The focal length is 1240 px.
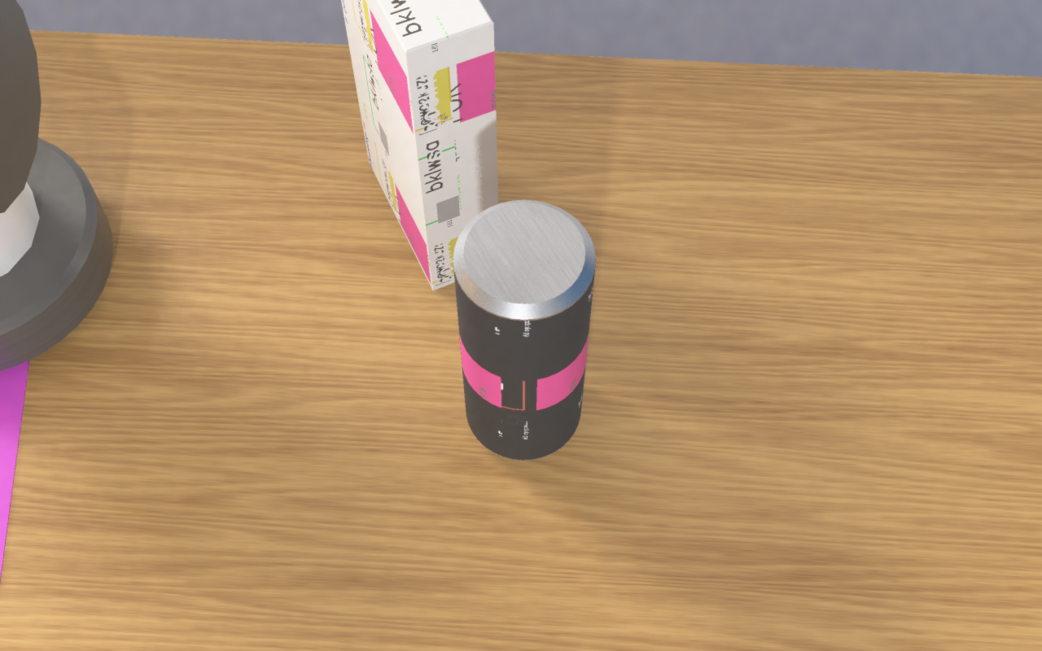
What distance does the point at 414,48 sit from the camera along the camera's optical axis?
0.461 metres

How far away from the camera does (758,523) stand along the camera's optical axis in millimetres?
547

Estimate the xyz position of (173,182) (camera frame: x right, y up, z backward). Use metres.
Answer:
(-0.179, 0.074, -0.639)

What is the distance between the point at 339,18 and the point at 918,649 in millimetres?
608

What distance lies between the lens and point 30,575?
0.535 metres

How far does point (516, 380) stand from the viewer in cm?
49.0

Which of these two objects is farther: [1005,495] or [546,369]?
[1005,495]

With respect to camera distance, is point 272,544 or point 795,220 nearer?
point 272,544

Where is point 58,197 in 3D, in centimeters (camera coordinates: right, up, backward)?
(-22.0, 6.1, -59.1)

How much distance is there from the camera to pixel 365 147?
2.135 feet

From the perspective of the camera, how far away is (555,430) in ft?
1.766

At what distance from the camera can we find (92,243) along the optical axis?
0.582 metres

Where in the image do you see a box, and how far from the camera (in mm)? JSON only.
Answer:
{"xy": [428, 115], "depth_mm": 496}

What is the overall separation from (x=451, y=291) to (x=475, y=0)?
173 millimetres

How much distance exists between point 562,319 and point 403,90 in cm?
11.5

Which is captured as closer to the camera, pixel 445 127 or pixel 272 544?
pixel 445 127

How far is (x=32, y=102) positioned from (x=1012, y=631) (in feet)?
1.556

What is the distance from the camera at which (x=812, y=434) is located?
1.865 feet
